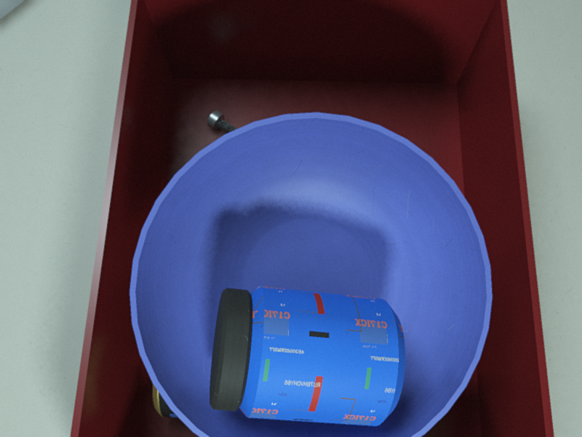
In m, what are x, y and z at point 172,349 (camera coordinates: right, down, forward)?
(-0.068, 0.075, 0.337)

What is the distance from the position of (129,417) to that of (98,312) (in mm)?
110

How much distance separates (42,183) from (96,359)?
21.1cm

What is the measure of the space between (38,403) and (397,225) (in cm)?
29.6

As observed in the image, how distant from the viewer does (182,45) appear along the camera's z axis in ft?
1.567

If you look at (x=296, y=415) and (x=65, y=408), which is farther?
(x=65, y=408)

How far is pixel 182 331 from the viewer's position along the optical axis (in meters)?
0.346

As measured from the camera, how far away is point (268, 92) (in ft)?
1.701

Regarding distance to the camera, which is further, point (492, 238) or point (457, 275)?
point (492, 238)

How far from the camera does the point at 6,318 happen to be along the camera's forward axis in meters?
0.459

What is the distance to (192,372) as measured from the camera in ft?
1.118

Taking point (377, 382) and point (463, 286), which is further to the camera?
point (463, 286)

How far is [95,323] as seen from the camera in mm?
341

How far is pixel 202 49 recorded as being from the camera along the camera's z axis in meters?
0.483

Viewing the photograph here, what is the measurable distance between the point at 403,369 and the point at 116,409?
19.6 centimetres

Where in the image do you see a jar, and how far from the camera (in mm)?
(306, 356), 290 mm

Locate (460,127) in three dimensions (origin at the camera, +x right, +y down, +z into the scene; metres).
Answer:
(0.144, -0.077, 0.502)

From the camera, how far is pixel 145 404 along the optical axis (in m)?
0.435
